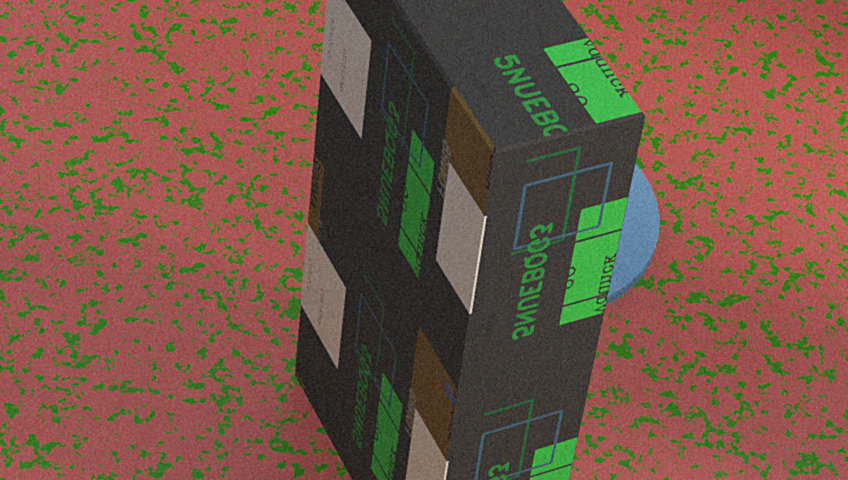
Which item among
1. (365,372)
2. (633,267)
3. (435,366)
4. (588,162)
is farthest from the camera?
(633,267)

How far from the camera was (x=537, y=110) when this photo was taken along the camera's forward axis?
1.938ft

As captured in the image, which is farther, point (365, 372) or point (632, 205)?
point (632, 205)

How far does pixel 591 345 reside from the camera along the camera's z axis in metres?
0.649

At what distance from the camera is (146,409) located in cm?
74.5

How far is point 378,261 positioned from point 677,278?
162 mm

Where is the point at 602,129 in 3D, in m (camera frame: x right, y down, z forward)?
(0.041, -0.025, 0.591)

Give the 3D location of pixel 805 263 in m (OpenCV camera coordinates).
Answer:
(0.120, 0.007, 0.812)

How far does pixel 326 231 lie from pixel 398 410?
55 mm

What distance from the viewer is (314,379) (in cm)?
74.2

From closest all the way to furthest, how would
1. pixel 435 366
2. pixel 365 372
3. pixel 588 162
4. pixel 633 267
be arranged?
1. pixel 588 162
2. pixel 435 366
3. pixel 365 372
4. pixel 633 267

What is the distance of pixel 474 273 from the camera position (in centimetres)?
60.9

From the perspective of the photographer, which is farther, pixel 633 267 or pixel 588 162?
pixel 633 267

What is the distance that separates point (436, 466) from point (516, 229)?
0.293ft

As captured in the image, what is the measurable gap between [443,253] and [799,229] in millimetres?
229

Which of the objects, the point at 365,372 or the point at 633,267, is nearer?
the point at 365,372

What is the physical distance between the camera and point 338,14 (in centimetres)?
65.0

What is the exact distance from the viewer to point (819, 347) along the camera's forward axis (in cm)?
78.7

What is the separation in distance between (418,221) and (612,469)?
0.143 meters

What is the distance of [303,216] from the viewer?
0.806m

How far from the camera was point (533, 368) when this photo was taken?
2.118 feet

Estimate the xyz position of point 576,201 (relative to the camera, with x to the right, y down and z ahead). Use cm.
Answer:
(3.6, -0.9, 60.5)

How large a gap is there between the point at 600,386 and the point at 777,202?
10.4 centimetres
